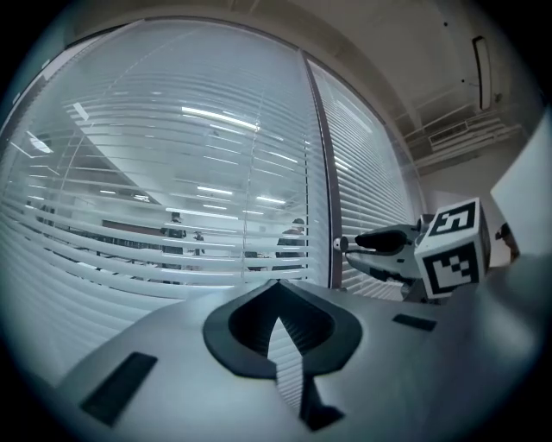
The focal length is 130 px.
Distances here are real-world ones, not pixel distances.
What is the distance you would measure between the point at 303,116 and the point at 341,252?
34.7 centimetres

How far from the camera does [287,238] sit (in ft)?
0.722

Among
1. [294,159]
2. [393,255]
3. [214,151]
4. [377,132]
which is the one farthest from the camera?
[377,132]

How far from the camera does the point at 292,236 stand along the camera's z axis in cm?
22.6

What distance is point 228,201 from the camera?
0.609 ft

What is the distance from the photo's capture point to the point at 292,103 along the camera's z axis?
0.282 metres

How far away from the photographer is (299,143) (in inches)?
10.41

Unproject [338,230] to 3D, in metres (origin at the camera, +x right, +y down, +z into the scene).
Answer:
(0.124, 0.021, 0.248)

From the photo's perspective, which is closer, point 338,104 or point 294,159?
point 294,159

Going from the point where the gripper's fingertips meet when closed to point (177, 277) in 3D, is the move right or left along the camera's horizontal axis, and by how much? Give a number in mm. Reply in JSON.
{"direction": "left", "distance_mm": 138}

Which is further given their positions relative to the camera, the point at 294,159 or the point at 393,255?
the point at 294,159

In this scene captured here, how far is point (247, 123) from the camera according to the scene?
8.51 inches

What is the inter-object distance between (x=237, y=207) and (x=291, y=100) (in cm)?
33.5

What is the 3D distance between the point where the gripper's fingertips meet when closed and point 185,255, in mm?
137

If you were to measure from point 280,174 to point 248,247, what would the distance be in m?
0.140

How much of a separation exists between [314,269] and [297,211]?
11.4 cm

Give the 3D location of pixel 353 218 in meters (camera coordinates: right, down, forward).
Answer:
(0.203, -0.002, 0.319)

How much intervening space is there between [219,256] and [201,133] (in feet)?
0.654

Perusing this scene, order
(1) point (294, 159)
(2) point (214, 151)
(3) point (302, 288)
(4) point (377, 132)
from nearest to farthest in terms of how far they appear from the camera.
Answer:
(3) point (302, 288)
(2) point (214, 151)
(1) point (294, 159)
(4) point (377, 132)

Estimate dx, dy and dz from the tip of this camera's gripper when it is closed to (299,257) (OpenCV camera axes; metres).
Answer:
(0.033, 0.015, 0.117)

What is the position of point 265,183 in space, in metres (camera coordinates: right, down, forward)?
(-0.020, -0.061, 0.216)

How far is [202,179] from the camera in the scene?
0.557 feet

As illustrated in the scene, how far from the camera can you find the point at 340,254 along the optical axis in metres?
0.243

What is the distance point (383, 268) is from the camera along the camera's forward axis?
5.14 inches

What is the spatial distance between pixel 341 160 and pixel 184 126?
387 millimetres

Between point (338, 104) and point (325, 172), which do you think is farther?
point (338, 104)

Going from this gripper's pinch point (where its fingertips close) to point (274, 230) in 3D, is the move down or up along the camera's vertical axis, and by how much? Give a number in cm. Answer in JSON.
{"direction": "up", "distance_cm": 3.6}
